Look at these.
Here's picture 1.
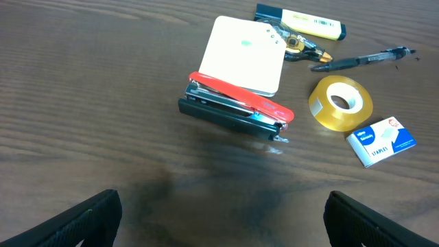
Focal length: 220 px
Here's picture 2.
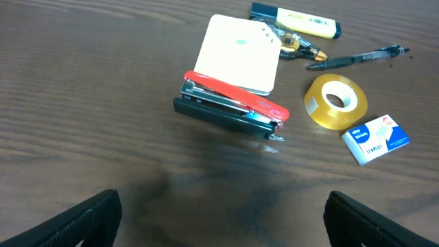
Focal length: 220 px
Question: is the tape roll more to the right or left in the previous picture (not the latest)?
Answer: Right.

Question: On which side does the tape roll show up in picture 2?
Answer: Right.

